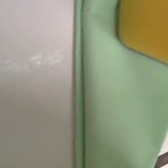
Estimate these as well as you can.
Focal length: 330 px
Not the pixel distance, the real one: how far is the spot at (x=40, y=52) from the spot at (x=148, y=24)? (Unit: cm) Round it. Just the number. 3
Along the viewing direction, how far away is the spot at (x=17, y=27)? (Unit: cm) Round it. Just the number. 8
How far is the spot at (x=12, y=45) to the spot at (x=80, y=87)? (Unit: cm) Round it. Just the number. 2
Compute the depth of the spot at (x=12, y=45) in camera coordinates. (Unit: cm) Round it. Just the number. 8
